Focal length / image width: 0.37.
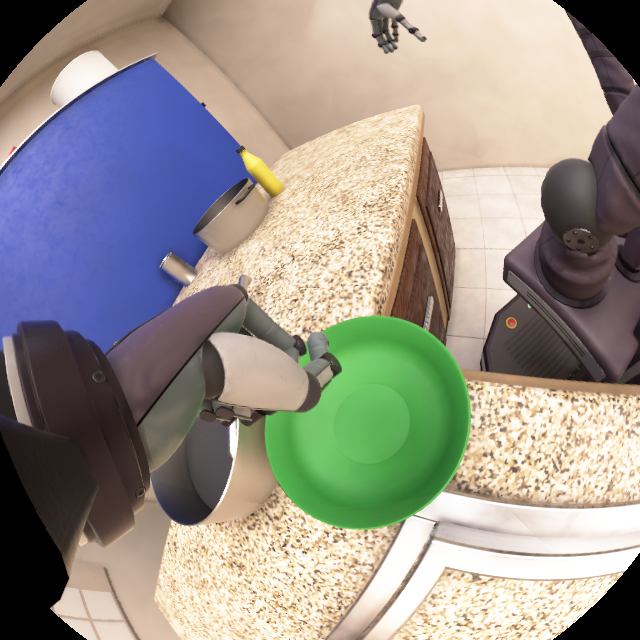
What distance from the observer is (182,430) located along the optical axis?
5.7cm

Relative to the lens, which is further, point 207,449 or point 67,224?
point 67,224

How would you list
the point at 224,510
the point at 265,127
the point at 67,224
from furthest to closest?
1. the point at 265,127
2. the point at 67,224
3. the point at 224,510

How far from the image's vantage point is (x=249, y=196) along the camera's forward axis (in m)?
0.619

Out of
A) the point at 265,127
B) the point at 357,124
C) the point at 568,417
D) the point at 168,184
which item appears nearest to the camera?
the point at 568,417

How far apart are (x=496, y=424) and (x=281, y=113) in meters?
2.622

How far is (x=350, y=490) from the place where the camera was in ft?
0.618

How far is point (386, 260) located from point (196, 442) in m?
0.450

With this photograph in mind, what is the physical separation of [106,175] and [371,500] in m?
1.107

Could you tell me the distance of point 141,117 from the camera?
20.14 inches

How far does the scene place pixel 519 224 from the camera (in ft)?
3.543

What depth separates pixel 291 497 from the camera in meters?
0.176

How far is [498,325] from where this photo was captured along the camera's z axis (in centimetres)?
73.8

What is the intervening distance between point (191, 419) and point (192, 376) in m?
0.014

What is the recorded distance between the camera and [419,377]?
214 millimetres

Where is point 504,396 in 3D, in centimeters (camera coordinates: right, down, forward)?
(17.4, 7.2, 17.0)

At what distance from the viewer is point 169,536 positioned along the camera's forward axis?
0.895ft

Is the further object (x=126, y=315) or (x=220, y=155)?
(x=220, y=155)

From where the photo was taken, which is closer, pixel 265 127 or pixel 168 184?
pixel 168 184

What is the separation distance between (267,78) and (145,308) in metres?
2.209

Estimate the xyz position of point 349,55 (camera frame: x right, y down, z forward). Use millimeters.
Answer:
(224, -2009, 989)

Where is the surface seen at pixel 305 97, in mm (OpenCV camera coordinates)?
(-128, -1970, 1457)

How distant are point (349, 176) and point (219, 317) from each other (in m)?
0.593
